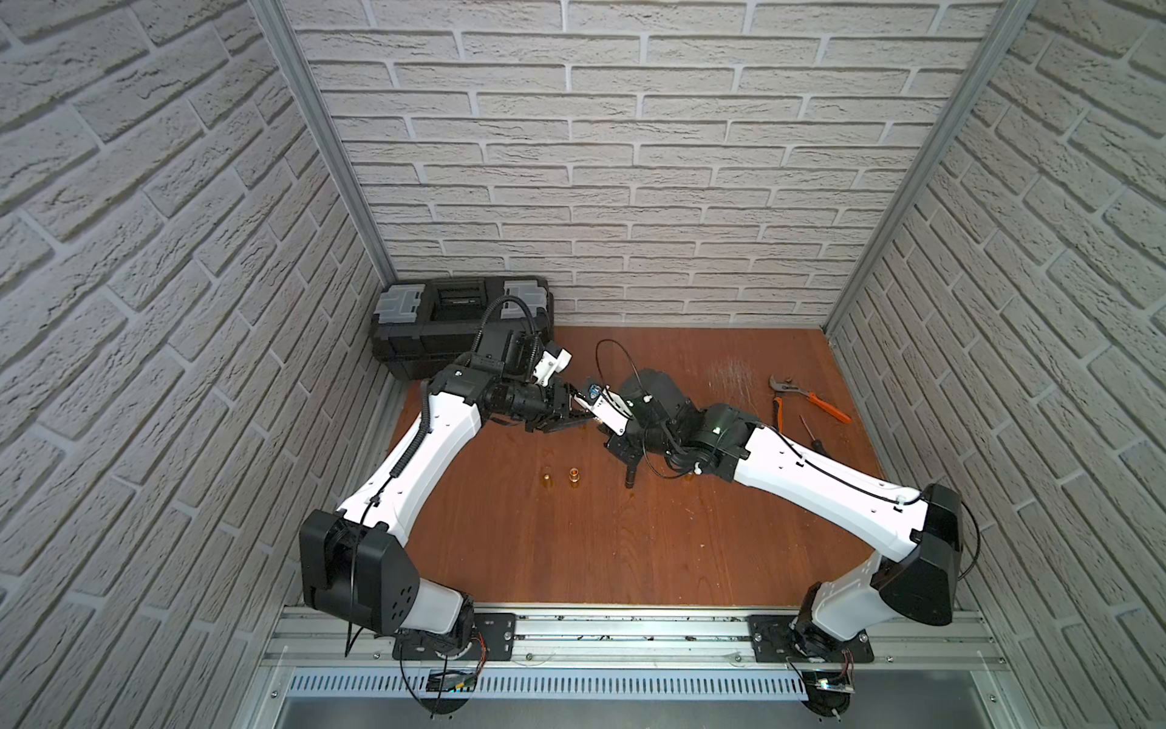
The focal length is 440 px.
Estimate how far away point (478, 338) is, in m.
0.638
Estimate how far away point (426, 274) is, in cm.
114.2
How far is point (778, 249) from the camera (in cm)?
109.2
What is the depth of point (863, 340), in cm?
113.1
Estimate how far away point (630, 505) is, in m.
0.910
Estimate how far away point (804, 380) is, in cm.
111.2
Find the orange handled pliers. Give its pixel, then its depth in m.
(777, 388), 1.089 m
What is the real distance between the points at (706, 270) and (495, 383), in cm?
74.3
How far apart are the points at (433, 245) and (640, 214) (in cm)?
50.9
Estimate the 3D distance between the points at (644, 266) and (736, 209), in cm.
25.3
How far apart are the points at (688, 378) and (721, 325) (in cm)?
23.5
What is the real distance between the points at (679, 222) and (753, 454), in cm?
69.7
